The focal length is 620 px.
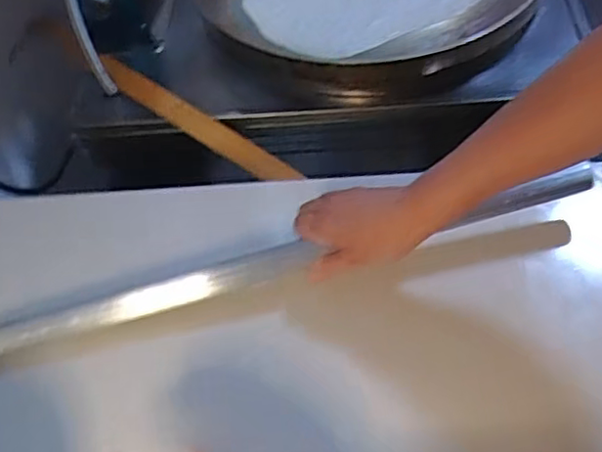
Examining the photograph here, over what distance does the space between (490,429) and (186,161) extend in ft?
2.435

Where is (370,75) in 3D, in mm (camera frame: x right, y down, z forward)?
(97, -208, 858)

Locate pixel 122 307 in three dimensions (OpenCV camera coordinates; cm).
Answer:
(-16.8, 7.7, 59.6)

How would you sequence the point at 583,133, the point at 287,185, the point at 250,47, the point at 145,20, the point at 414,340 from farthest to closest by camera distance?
the point at 145,20 > the point at 250,47 > the point at 287,185 > the point at 414,340 > the point at 583,133

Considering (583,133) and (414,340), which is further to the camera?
(414,340)

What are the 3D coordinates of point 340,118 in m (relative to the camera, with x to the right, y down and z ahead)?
(0.057, -0.153, 0.889)

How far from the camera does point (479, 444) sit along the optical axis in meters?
0.508

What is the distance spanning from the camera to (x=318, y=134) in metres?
0.909

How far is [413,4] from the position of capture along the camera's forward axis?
965mm

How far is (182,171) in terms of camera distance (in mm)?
1111

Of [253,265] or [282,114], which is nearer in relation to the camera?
[253,265]

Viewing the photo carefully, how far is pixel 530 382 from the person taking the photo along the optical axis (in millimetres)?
533

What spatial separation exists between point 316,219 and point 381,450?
0.208m

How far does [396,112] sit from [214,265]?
0.402 m

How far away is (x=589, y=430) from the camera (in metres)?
0.496

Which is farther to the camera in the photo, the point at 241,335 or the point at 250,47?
the point at 250,47

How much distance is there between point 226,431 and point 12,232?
349 mm

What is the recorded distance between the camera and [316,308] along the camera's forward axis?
593 mm

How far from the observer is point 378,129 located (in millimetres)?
896

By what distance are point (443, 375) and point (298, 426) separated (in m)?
0.136

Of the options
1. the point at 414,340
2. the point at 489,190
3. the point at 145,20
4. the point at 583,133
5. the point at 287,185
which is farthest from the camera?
the point at 145,20

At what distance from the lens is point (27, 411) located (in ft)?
1.876

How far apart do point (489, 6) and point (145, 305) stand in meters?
0.679
